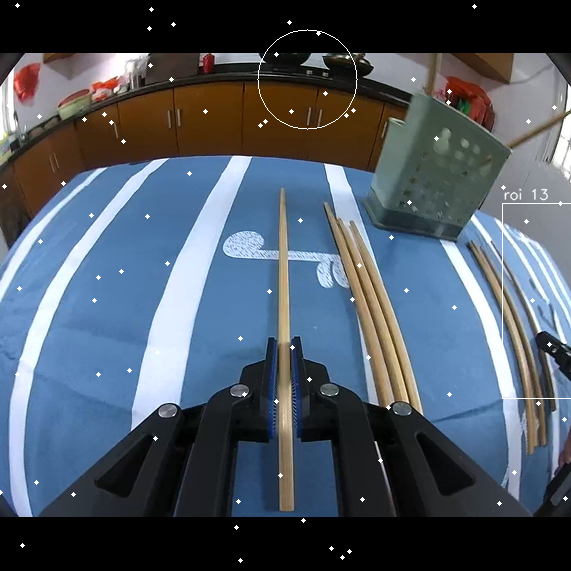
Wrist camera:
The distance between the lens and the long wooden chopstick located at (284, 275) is 162 mm.
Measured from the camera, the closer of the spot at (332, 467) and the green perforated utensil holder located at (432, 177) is the spot at (332, 467).
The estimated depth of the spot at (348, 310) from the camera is 155 mm.
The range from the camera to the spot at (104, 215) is 197 mm.
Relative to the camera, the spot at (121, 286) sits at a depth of 145 mm.
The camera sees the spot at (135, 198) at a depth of 219 mm.
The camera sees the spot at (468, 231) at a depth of 264 mm.
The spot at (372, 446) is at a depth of 49 mm.
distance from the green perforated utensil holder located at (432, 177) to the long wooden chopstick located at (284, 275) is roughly 169 mm
